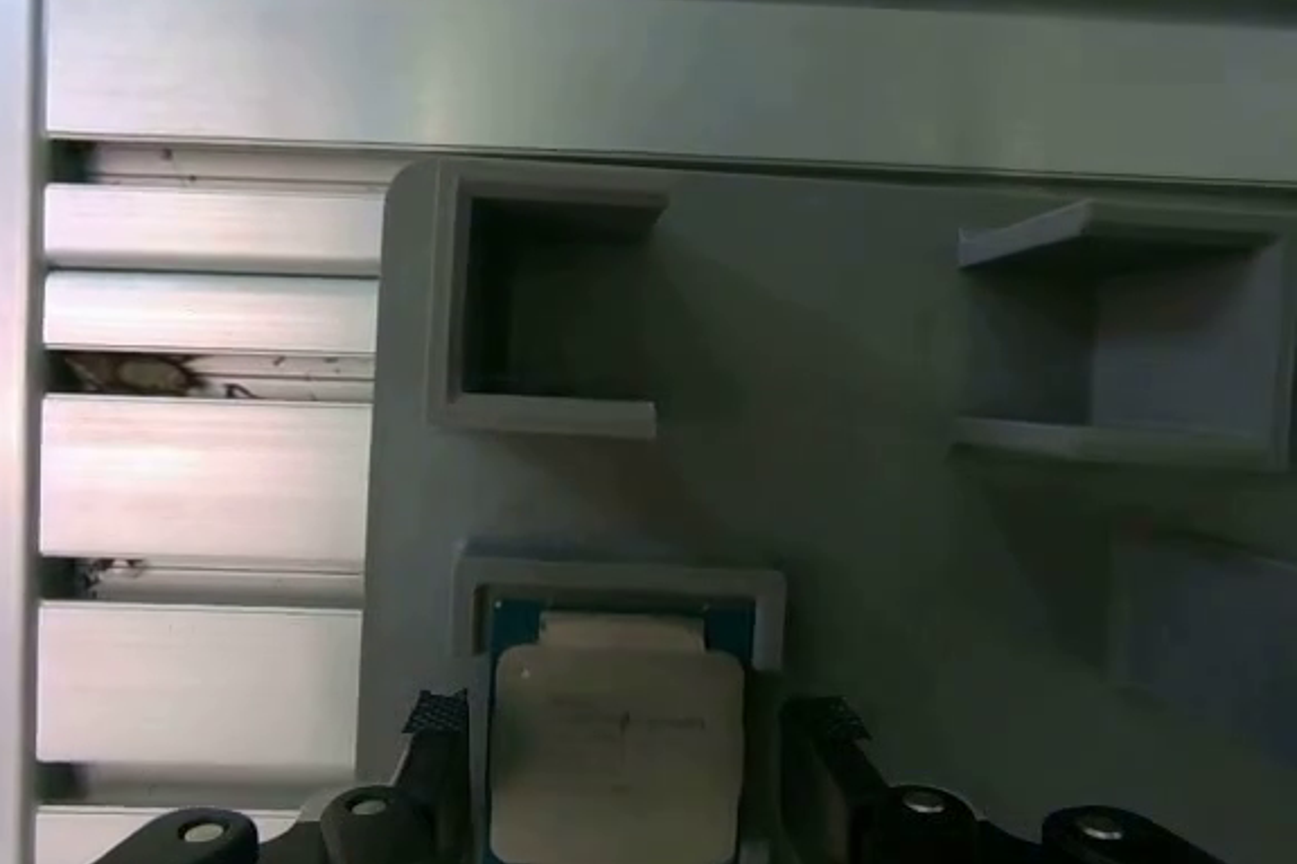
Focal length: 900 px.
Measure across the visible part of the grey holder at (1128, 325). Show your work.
True size ≈ 3.7 cm
Opposite edges: (1119, 460), (1130, 208)
Size in pixels = √((1130 − 1119)² + (460 − 208)²) = 252 px
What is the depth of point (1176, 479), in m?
0.169
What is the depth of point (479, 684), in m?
0.156
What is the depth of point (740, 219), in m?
0.166
